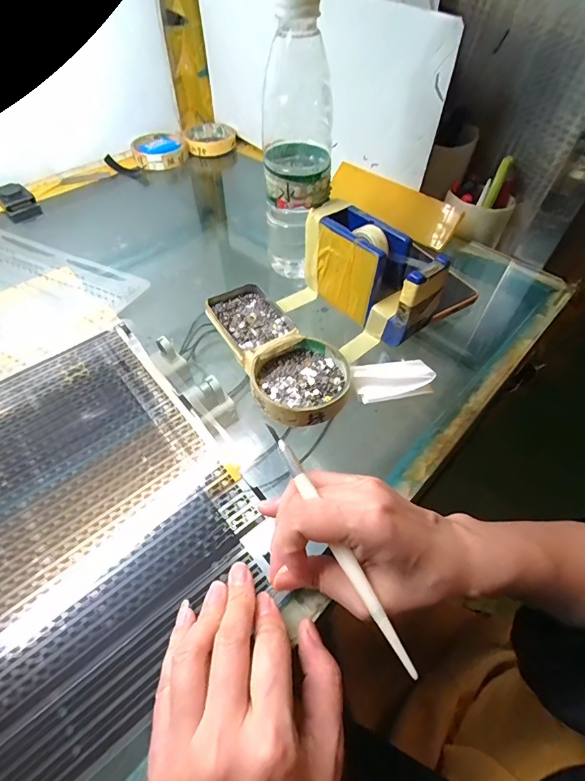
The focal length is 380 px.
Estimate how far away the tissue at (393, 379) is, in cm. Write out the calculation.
Edge pixels: (352, 385), (435, 376)
True size across the view ≈ 7.2 cm
Size in the image = √((435 − 352)² + (385 − 376)²) = 83 px
Distance = focal length × true size ÷ size in the image = 380 × 7.2 ÷ 83 = 33.0 cm
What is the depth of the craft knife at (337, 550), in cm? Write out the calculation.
Edge pixels: (268, 425), (416, 680)
True size across the view ≈ 16.6 cm
Size in the image = √((416 − 268)² + (680 − 425)²) = 295 px
Distance = focal length × true size ÷ size in the image = 380 × 16.6 ÷ 295 = 21.4 cm
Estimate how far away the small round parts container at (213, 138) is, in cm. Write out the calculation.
Edge pixels: (184, 138), (236, 138)
True size across the view ≈ 8.6 cm
Size in the image = 236 − 184 = 52 px
Distance = focal length × true size ÷ size in the image = 380 × 8.6 ÷ 52 = 62.8 cm
